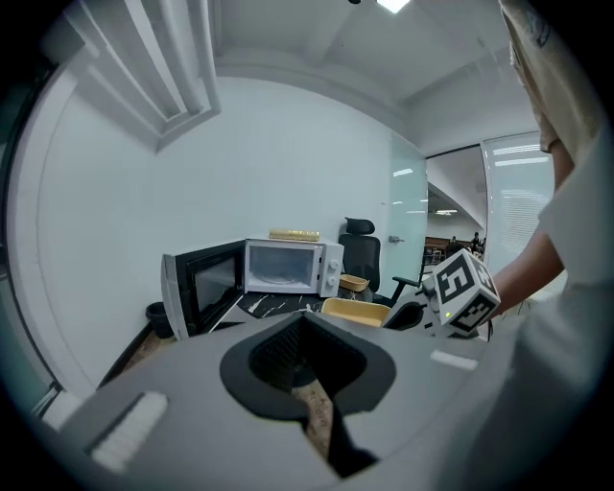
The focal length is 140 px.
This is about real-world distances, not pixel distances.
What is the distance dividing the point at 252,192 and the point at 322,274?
34.85 inches

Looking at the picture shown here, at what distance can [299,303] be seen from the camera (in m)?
0.585

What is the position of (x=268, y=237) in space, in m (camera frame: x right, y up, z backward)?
(-0.176, 0.032, -0.631)

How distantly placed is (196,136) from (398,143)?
7.462 feet

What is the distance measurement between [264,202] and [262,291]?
77.2cm

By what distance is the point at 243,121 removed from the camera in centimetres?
96.1

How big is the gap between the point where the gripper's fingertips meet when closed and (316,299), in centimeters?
55.3

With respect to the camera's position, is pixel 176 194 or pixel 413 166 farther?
pixel 413 166

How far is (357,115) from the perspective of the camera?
1.284m

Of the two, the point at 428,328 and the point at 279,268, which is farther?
the point at 279,268

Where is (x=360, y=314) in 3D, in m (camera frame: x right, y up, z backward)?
(0.139, -0.184, -0.348)

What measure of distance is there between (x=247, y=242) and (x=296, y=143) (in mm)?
1077

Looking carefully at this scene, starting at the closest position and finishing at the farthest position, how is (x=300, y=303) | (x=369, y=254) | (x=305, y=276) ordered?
(x=300, y=303) < (x=305, y=276) < (x=369, y=254)

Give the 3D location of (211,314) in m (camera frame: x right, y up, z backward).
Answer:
(-0.271, -0.197, -0.342)

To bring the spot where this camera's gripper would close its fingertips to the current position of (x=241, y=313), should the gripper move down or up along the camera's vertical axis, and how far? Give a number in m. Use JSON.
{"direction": "down", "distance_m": 0.201}

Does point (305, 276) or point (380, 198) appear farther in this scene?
point (380, 198)

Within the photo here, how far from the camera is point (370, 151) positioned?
1.385m

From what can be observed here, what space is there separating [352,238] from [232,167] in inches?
46.64

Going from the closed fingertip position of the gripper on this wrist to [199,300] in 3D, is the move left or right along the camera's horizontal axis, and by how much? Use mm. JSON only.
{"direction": "left", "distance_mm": 277}

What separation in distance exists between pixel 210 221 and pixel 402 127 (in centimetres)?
302.1

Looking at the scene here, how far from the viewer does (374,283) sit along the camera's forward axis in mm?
1292

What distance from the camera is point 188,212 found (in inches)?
36.71

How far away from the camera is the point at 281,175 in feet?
3.749

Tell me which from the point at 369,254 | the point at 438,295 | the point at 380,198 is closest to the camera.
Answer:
the point at 438,295

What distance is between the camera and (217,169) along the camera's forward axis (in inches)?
37.94

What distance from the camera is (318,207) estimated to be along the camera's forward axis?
128.7 centimetres

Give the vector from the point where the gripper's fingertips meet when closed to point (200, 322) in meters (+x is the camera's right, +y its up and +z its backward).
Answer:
(-0.274, -0.141, -0.174)
